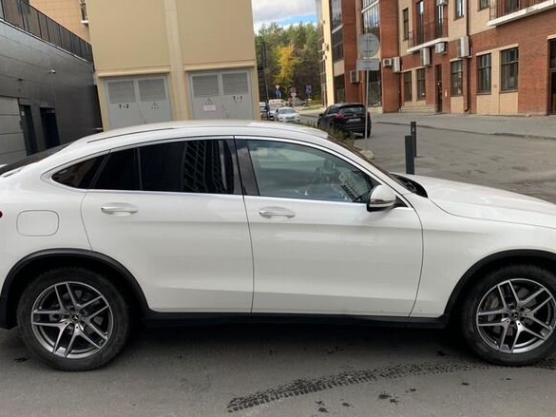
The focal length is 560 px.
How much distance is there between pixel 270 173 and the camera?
12.5 ft

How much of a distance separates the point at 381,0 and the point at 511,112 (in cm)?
2181

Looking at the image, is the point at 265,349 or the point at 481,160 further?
the point at 481,160

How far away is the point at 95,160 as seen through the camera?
3781 mm

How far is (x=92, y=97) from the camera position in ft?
102

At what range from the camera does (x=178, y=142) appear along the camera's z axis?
3.85 m

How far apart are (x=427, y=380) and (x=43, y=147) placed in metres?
20.0

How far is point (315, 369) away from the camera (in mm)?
3821

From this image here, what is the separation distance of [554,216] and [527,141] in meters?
17.3

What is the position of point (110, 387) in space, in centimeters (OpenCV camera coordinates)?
(-110, 117, 363)

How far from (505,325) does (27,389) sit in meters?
3.21

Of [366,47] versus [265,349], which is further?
[366,47]

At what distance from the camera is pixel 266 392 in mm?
3524

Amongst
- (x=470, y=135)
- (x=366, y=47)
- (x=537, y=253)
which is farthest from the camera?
(x=470, y=135)

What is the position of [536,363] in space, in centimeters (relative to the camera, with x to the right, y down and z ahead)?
(178, 107, 382)

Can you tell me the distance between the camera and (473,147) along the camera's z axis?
59.7 feet

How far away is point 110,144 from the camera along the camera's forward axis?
151 inches

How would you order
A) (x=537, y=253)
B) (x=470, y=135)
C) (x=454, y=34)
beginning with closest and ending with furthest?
1. (x=537, y=253)
2. (x=470, y=135)
3. (x=454, y=34)

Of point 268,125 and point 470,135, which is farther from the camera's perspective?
point 470,135

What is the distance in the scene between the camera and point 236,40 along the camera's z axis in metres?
15.9

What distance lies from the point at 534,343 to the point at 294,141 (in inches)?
84.5

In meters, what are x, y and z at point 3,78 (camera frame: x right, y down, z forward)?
(-8.29, -3.93, 16.90)

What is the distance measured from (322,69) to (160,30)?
203 feet
